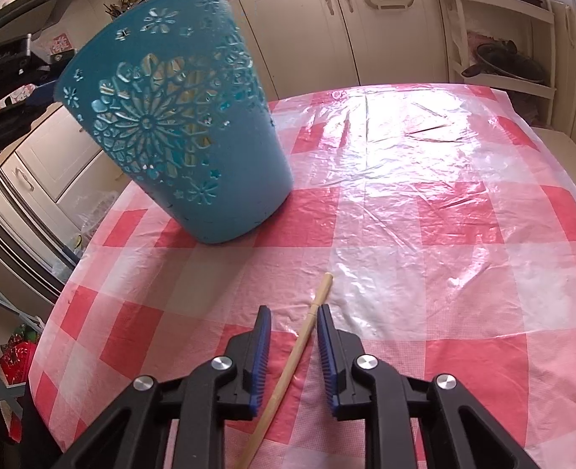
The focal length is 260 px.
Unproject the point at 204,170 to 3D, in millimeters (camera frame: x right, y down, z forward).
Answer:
(-48, -37, 140)

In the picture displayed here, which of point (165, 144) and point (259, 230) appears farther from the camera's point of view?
point (259, 230)

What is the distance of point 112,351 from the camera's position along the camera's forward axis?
154 mm

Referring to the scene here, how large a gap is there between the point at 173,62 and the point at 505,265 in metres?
0.203

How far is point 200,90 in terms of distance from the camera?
0.358ft

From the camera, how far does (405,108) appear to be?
249mm

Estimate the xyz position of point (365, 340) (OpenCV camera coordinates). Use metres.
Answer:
(0.038, 0.051, 0.115)

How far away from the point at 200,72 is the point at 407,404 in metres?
0.158

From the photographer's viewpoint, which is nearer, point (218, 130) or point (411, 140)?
point (218, 130)

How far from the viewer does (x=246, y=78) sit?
12.2 cm

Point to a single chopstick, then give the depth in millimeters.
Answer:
(291, 373), 114 millimeters

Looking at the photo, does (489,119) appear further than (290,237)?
Yes

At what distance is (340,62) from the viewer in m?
0.861

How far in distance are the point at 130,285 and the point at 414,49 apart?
1091 millimetres

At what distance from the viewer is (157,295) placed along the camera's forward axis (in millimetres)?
179

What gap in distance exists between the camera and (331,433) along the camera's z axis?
0.291 feet

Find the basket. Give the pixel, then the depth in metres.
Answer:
[194,138], 0.123 metres

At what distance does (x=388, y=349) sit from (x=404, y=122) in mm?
223

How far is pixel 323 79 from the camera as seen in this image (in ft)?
3.097
